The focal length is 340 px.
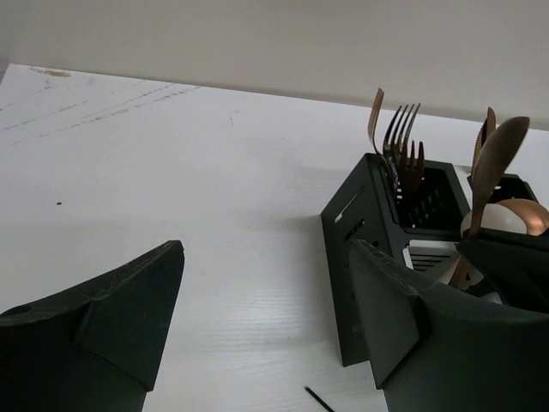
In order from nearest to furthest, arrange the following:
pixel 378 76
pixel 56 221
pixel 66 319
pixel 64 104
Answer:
1. pixel 66 319
2. pixel 56 221
3. pixel 64 104
4. pixel 378 76

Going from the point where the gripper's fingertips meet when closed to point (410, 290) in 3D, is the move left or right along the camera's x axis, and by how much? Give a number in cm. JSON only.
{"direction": "right", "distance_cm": 4.0}

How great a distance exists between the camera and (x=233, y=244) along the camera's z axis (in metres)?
0.393

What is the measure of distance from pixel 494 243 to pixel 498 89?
0.531 metres

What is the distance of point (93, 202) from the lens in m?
0.375

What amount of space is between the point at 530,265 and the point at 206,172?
34.8 cm

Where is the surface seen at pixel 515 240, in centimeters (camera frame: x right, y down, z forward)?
(15.0, 1.9, 20.9)

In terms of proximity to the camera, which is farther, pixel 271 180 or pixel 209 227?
pixel 271 180

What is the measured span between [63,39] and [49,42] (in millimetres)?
18

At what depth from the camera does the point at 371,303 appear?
114 millimetres

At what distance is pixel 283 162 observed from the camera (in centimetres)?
47.6

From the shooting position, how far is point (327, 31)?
1.511ft

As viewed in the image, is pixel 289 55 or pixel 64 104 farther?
pixel 289 55

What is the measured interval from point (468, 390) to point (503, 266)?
7.34 inches

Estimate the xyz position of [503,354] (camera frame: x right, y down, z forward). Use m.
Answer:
(0.034, 0.022, 0.050)

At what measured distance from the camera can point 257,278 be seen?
380 millimetres

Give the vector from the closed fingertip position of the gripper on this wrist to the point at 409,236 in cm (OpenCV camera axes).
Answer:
(12.4, 0.7, 15.0)

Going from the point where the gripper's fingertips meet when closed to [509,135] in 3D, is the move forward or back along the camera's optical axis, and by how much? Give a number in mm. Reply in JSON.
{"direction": "forward", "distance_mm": 20}

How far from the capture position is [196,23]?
1.401 ft

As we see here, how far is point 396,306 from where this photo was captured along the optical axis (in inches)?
3.52

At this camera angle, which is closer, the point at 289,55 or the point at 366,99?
the point at 289,55

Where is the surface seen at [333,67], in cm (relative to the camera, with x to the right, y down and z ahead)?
(8.7, -22.1, 51.5)

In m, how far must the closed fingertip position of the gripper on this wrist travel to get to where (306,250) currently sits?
0.270

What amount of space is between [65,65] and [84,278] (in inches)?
12.10

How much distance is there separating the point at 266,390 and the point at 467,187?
11.62 inches

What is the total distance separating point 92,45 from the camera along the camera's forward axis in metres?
0.433

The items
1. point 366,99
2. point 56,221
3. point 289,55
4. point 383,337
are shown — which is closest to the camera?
point 383,337
